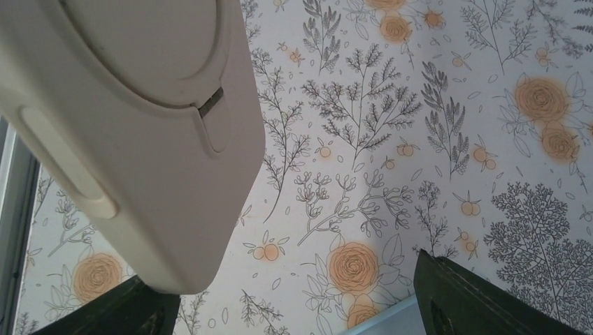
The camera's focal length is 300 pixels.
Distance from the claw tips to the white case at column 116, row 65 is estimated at 0.076 m.
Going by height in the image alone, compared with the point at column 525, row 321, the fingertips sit higher.
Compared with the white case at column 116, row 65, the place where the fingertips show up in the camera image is lower.
